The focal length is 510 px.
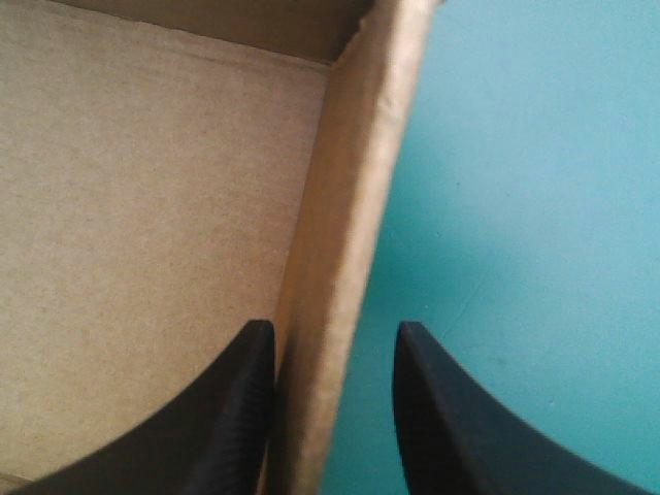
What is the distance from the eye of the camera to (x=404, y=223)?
0.561ft

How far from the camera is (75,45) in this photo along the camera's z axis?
168mm

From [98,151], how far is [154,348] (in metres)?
0.070

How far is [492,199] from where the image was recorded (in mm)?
166

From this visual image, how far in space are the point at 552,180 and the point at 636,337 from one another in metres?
0.058

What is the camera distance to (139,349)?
17.8 cm

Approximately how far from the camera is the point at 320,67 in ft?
0.525

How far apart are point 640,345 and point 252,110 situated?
0.147m

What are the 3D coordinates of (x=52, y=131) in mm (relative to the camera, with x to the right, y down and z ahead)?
(-93, -31, 172)

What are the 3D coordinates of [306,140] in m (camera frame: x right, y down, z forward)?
(-0.007, -0.027, 0.164)

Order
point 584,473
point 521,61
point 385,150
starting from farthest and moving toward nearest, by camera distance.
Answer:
point 521,61 > point 385,150 > point 584,473

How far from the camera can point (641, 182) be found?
0.159m

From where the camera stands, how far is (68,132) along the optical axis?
0.171 meters

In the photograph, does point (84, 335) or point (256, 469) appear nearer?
point (256, 469)

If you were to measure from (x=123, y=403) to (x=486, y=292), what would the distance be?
13.2 centimetres

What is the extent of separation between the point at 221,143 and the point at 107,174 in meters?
0.040

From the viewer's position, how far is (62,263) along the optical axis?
0.177 m

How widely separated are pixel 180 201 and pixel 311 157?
0.047 metres

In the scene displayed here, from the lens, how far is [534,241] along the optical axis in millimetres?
166

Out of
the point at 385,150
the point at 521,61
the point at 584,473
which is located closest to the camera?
the point at 584,473

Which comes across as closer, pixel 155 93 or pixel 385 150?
pixel 385 150

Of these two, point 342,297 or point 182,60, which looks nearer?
point 342,297

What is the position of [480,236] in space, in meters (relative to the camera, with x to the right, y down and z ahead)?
(0.050, 0.004, 0.168)
